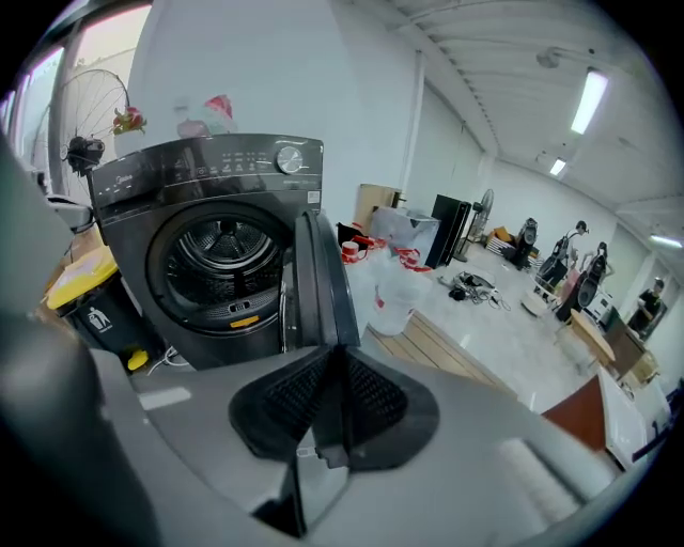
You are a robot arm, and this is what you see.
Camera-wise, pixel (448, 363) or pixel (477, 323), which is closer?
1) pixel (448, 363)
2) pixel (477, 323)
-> 1
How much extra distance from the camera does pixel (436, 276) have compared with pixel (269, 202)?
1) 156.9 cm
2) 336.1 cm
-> 1
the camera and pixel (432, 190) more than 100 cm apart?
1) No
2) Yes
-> 2
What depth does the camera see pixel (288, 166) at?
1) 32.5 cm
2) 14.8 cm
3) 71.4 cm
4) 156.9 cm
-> 1
